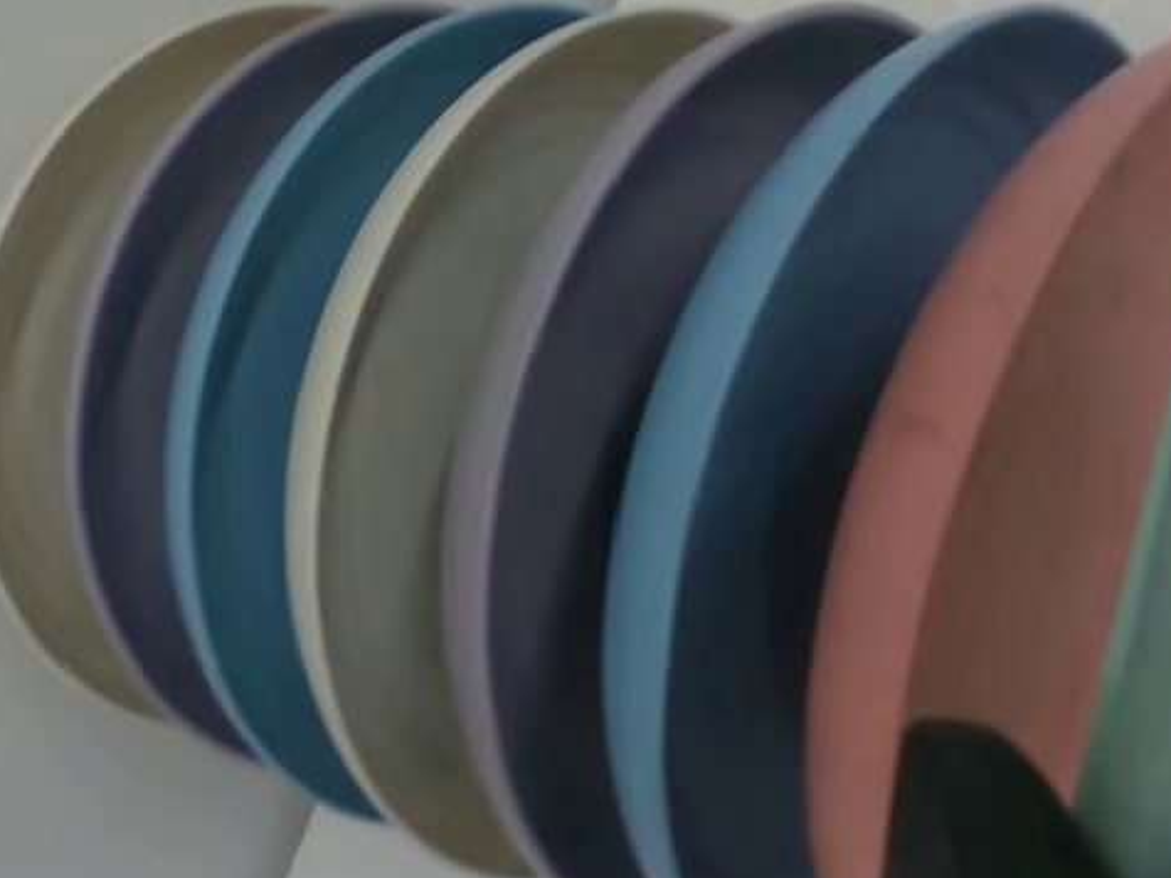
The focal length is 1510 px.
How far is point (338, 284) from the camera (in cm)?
28.3
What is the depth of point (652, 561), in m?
0.24
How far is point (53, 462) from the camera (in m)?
0.36
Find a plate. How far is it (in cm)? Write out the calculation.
Location: (620, 255)
Edge pixels: (518, 844), (744, 29)
Size in the image = sqrt((744 - 518)^2 + (844 - 29)^2) = 846 px
Physical size ≈ 15.5 cm
Distance = focal length * physical size / size in the image = 1510 * 15.5 / 846 = 27.7 cm
